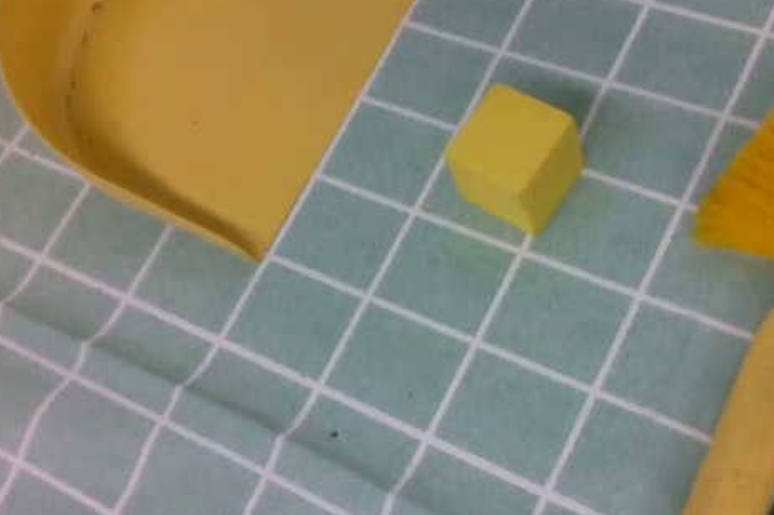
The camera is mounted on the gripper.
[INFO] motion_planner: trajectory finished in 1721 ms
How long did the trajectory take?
The trajectory took 1721 ms.
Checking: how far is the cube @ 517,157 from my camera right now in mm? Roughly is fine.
About 350 millimetres
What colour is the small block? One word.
Yellow
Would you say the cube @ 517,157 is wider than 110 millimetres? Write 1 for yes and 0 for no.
0
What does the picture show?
A yellow cube sits on a teal surface with white grid lines, with a yellow dustpan at the upper left and yellow bristles at the right edge.
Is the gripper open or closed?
Can't tell from this view
